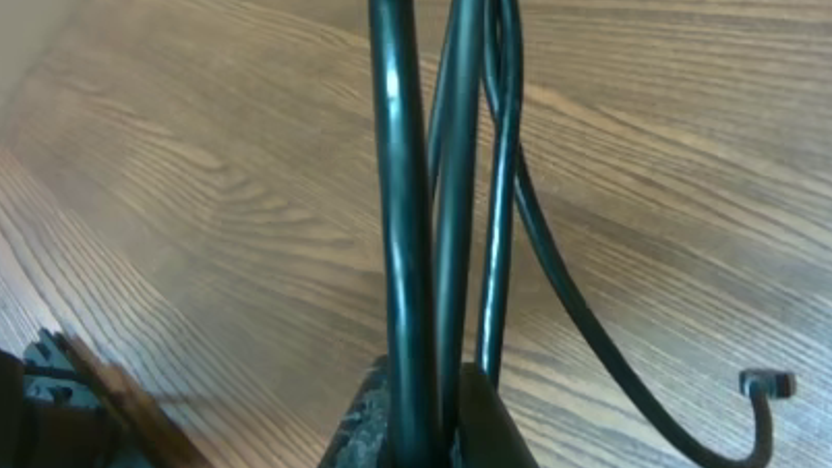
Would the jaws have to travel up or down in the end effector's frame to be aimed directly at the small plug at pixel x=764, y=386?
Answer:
down
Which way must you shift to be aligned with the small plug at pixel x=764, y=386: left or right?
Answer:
right
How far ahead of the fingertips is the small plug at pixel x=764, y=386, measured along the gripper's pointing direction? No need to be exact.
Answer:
~19 cm
